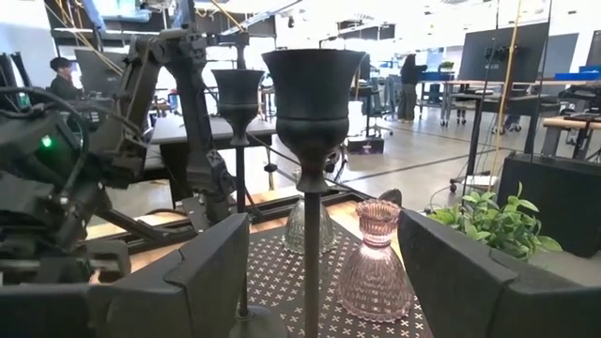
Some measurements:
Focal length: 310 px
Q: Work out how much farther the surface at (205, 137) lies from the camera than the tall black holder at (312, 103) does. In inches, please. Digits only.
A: 20.3
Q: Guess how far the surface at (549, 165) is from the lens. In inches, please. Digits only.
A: 79.1
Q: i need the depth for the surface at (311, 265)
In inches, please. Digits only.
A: 4.6
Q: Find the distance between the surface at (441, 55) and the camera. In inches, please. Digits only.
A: 202.1
